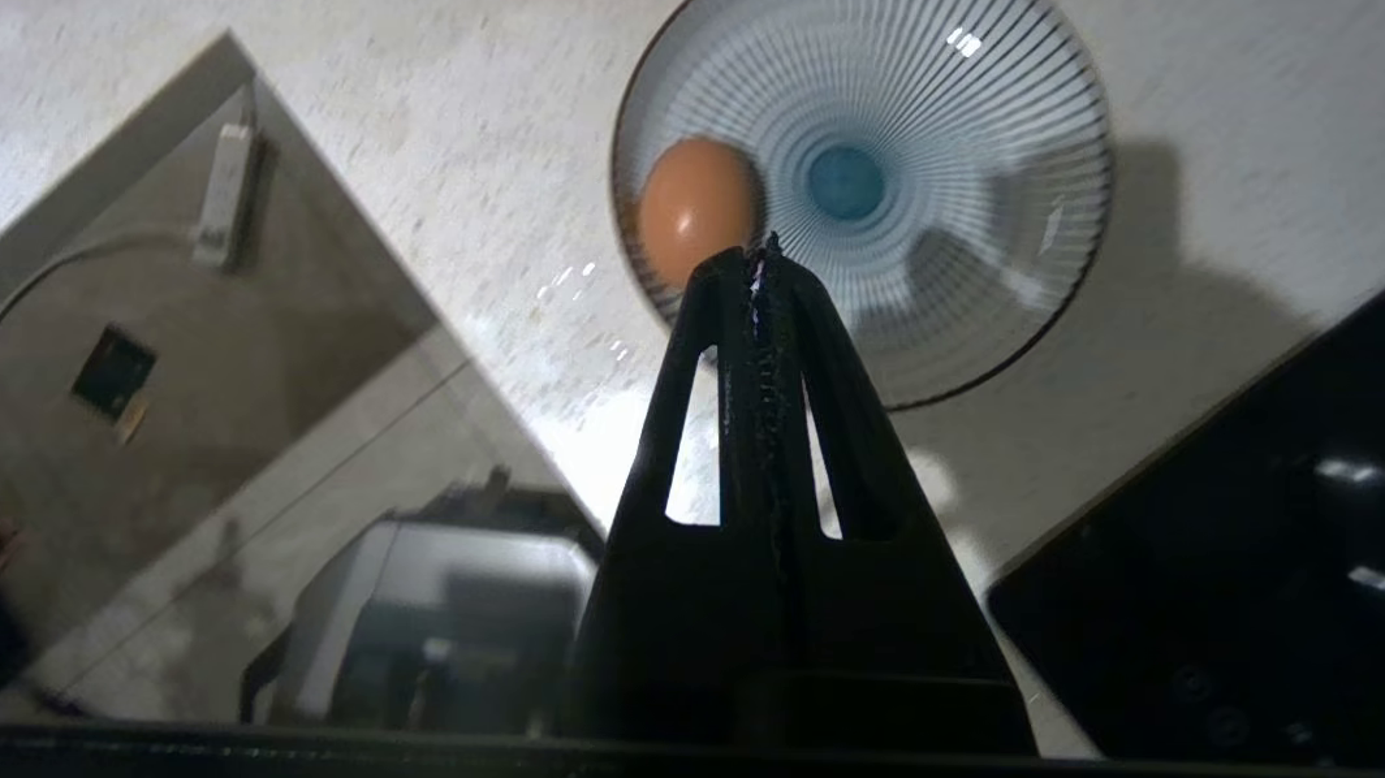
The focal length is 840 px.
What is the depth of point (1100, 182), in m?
0.297
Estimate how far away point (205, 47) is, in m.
0.385
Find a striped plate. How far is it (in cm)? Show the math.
Pixel: (979, 86)
Edges: (640, 62), (1100, 242)
Apparent span = √((1100 - 640)² + (242 - 62)²) = 494 px
Actual span ≈ 18.3 cm
Distance = focal length × actual span / apparent span = 840 × 18.3 / 494 = 31.1 cm
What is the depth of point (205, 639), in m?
1.261
